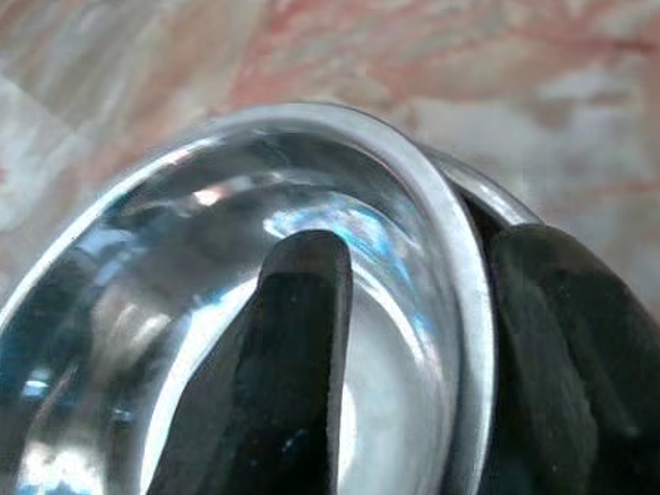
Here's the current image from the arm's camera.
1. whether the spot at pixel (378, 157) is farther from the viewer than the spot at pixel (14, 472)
Nope
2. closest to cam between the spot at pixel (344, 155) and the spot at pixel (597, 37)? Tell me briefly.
the spot at pixel (344, 155)
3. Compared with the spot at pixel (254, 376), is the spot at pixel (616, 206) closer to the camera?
Nope
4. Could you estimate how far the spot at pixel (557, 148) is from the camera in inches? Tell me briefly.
That's 6.4 inches.
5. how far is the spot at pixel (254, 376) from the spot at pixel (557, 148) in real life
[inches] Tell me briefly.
About 5.1 inches, straight-line.
